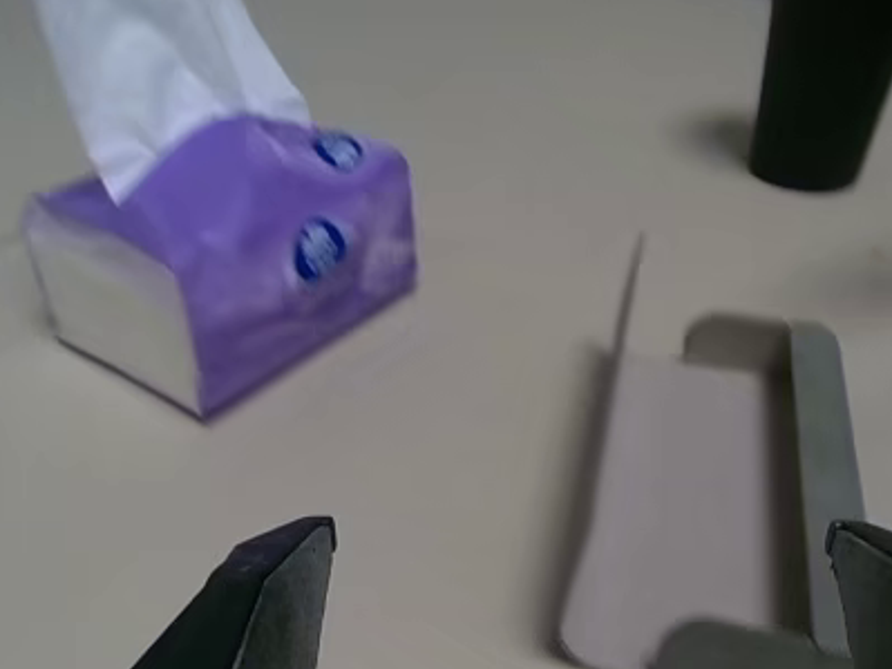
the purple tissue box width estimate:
8.7 cm
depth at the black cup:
40.5 cm
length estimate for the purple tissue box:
15.1 cm
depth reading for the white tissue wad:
30.6 cm
